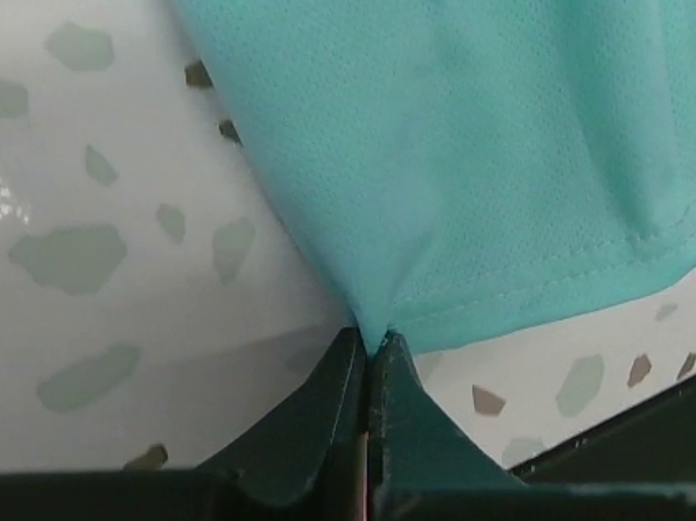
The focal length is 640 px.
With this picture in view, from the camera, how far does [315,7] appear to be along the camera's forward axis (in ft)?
0.392

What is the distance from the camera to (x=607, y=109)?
0.136 m

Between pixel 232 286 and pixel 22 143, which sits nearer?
pixel 22 143

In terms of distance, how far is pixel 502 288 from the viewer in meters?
0.150

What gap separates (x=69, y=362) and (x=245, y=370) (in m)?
0.036

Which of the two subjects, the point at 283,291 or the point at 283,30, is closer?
the point at 283,30

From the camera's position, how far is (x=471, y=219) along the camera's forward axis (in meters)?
0.145

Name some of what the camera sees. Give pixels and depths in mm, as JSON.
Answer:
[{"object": "cloth", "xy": [496, 86], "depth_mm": 135}]

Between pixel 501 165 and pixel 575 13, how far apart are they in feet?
0.116

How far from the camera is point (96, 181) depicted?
0.409 ft

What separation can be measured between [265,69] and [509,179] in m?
0.059

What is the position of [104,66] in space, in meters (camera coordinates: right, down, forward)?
(-0.044, -0.035, 0.118)

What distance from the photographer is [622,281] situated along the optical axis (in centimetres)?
15.2

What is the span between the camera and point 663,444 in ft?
0.665

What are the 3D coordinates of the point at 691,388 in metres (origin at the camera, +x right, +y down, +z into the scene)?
(0.112, 0.042, 0.200)

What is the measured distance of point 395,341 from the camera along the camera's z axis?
0.440ft

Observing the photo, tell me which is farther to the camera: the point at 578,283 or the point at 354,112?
the point at 578,283

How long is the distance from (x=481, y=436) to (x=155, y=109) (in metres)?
0.120
